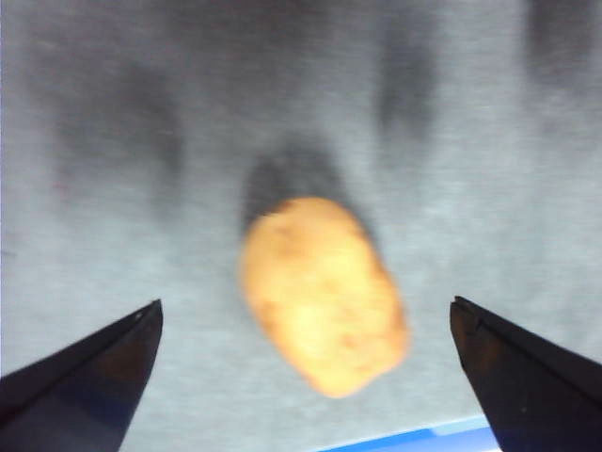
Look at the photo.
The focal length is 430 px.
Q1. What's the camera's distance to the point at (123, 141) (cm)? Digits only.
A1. 18.3

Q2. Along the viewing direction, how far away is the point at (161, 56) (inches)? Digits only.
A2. 7.2

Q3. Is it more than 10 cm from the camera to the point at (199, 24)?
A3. yes

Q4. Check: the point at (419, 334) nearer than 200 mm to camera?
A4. no

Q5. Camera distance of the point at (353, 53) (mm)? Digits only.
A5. 207

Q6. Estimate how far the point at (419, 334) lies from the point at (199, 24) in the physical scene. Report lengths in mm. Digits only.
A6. 195

